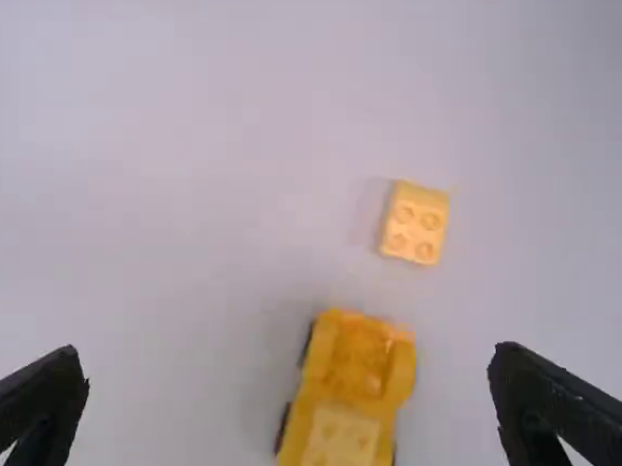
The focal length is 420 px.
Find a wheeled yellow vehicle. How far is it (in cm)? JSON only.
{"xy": [353, 378], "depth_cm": 20.6}
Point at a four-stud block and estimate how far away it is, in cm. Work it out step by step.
Location: (414, 223)
Edge pixels: (405, 259), (421, 185)
Size in pixels = sqrt((421 - 405)^2 + (259 - 185)^2) = 76 px
True size ≈ 4.2 cm
Distance = focal length * true size / size in pixels = 420 * 4.2 / 76 = 23.2 cm
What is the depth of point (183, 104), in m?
0.256
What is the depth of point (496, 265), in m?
0.237
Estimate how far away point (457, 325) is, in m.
0.234
